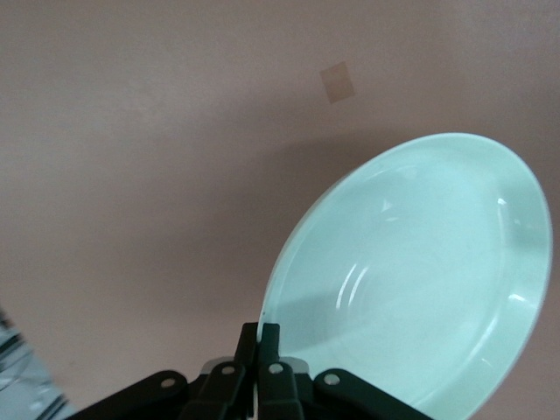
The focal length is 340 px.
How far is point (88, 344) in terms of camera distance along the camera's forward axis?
0.56 m

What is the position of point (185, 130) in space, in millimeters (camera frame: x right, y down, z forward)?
(-101, -86, 353)

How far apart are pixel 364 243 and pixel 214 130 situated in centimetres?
23.6

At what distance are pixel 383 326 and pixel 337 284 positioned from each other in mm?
42

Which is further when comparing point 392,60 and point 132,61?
point 132,61

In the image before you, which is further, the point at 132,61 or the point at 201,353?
the point at 201,353

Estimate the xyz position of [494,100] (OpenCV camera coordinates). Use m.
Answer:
(0.173, -0.093, 0.274)

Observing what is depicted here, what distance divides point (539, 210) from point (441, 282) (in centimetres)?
6.1

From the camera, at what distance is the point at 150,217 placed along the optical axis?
41.2 centimetres

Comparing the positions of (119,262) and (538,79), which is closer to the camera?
(538,79)

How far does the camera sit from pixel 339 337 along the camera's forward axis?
0.17m

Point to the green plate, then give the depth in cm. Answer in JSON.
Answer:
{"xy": [419, 279], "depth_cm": 17.8}

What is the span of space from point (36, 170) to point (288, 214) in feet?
1.08

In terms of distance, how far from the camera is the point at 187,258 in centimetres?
42.5

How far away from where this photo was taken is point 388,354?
0.19 m

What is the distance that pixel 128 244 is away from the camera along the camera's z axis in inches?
17.32

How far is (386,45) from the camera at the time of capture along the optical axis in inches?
10.88

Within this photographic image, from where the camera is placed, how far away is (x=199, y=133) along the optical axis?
350 millimetres
